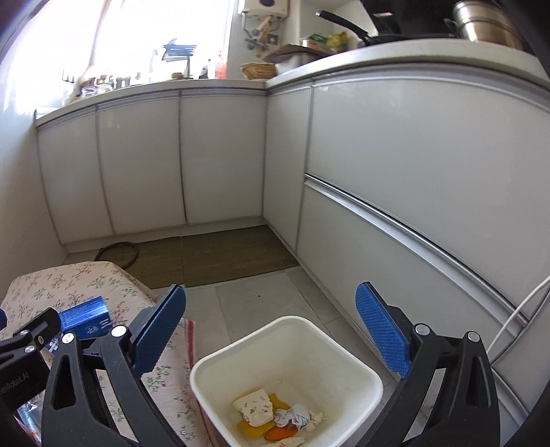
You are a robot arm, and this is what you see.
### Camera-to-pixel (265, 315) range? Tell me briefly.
Maybe 65 centimetres.

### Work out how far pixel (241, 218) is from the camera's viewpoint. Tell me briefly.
The depth is 110 centimetres.

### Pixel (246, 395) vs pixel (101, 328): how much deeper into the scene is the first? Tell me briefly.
The gap is 12 centimetres.

